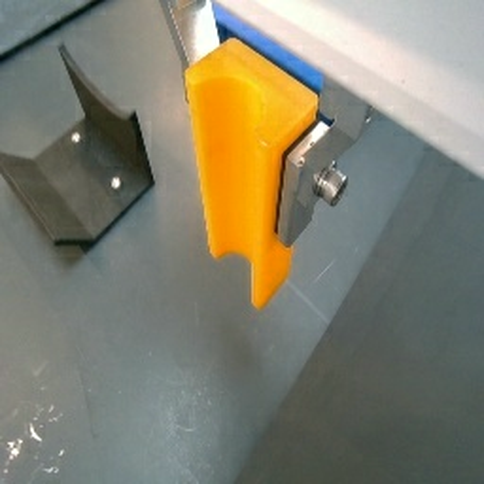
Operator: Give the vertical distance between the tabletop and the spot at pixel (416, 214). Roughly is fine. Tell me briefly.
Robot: It's 1 inch up.
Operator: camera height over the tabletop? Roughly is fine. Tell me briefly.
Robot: The camera is at 10 inches.
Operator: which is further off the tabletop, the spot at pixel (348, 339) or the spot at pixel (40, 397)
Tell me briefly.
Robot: The spot at pixel (348, 339) is higher.
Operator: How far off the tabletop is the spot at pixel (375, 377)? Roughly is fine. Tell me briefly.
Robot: It's 2 inches up.
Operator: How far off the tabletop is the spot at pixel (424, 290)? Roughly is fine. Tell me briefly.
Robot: Its height is 2 inches.
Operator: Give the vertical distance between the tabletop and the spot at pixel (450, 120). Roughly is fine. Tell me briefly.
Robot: It's 8 inches up.
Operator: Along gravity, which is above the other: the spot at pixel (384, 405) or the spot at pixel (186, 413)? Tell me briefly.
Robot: It's the spot at pixel (384, 405).
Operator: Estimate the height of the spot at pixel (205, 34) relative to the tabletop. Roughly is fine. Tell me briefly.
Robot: Its height is 7 inches.
